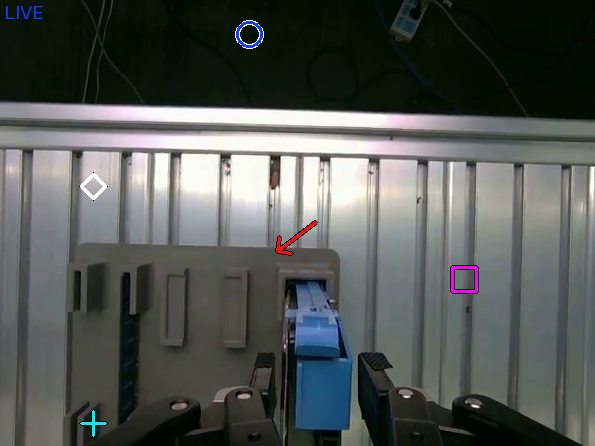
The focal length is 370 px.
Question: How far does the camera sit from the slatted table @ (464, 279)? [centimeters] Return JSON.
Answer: {"result_cm": 30.0}

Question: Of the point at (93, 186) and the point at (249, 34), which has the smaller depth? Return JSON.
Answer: {"result": "point at (93, 186)"}

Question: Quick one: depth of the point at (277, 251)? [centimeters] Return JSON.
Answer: {"result_cm": 28.8}

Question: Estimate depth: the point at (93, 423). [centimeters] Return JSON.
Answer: {"result_cm": 27.6}

